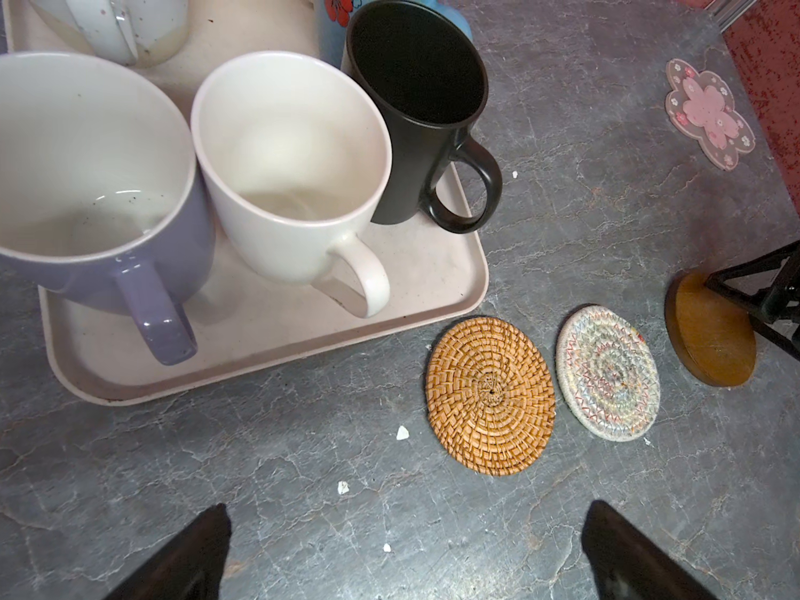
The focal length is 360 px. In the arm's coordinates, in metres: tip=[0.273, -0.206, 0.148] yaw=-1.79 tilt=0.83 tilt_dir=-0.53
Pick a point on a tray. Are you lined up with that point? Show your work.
Tray: pixel (262, 323)
Where the gripper would land, going straight down: (331, 478)
Offset right in the image ≈ -0.049 m
Offset up in the image ≈ 0.086 m
Image right, in the arm's axes = (cos(yaw), sin(yaw)) = (cos(-1.79), sin(-1.79)) = (-0.217, -0.976)
Image up, in the arm's axes = (-sin(yaw), cos(yaw)) = (0.976, -0.217)
Move = offset right * image right + offset up * image up = -0.049 * (-0.217, -0.976) + 0.086 * (0.976, -0.217) = (0.095, 0.029) m
Goal = tip + move = (0.273, -0.206) + (0.095, 0.029) = (0.368, -0.177) m
Length of the move = sqrt(0.095^2 + 0.029^2) = 0.099 m
Lined up (within 0.02 m)? 0.099 >= 0.02, so no
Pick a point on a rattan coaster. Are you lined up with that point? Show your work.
Rattan coaster: pixel (490, 381)
Where the gripper would land, going straight down: (331, 478)
Offset right in the image ≈ 0.112 m
Offset up in the image ≈ 0.060 m
Image right, in the arm's axes = (cos(yaw), sin(yaw)) = (cos(-1.79), sin(-1.79)) = (-0.217, -0.976)
Image up, in the arm's axes = (-sin(yaw), cos(yaw)) = (0.976, -0.217)
Move = offset right * image right + offset up * image up = 0.112 * (-0.217, -0.976) + 0.060 * (0.976, -0.217) = (0.034, -0.122) m
Goal = tip + move = (0.273, -0.206) + (0.034, -0.122) = (0.307, -0.328) m
Length of the move = sqrt(0.034^2 + (-0.122)^2) = 0.127 m
Lined up (within 0.02 m)? 0.127 >= 0.02, so no
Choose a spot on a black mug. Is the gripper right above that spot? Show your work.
Black mug: pixel (412, 58)
Where the gripper would land, going straight down: (331, 478)
Offset right in the image ≈ 0.027 m
Offset up in the image ≈ 0.239 m
Image right, in the arm's axes = (cos(yaw), sin(yaw)) = (cos(-1.79), sin(-1.79)) = (-0.217, -0.976)
Image up, in the arm's axes = (-sin(yaw), cos(yaw)) = (0.976, -0.217)
Move = offset right * image right + offset up * image up = 0.027 * (-0.217, -0.976) + 0.239 * (0.976, -0.217) = (0.227, -0.078) m
Goal = tip + move = (0.273, -0.206) + (0.227, -0.078) = (0.500, -0.284) m
Length of the move = sqrt(0.227^2 + (-0.078)^2) = 0.240 m
Lined up (within 0.02 m)? 0.240 >= 0.02, so no
